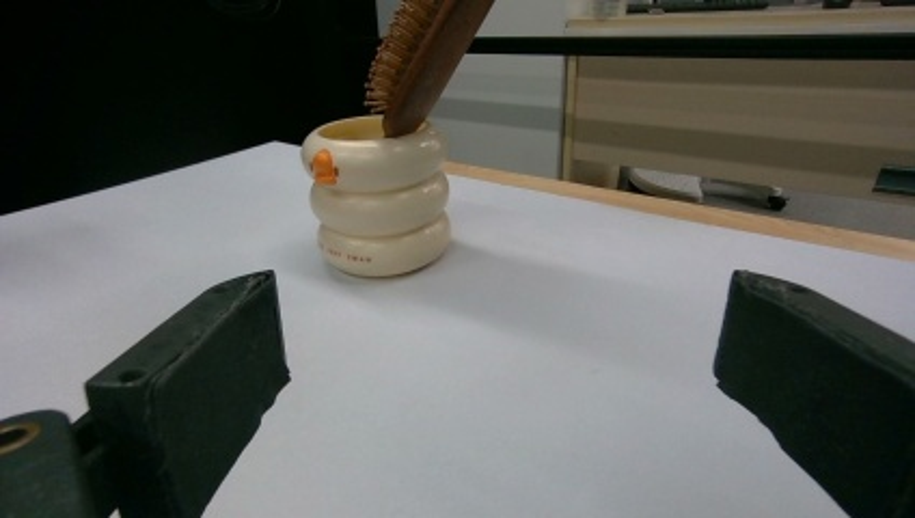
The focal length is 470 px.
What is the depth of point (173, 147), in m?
1.367
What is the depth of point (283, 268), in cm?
36.0
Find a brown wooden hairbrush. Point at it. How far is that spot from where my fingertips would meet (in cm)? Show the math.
Where the fingertips would meet: pixel (493, 285), depth ≈ 11.2 cm
Brown wooden hairbrush: pixel (432, 29), depth ≈ 26.0 cm
Forward = object depth − fingertip depth = 26.0 − 11.2 = 14.8 cm
Right of the fingertips ≈ -2.2 cm
Down from the fingertips ≈ -13.4 cm
Distance = √(forward² + right² + down²) = √(14.8² + (-2.2)² + (-13.4)²) = 20.1 cm
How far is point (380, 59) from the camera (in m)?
0.284
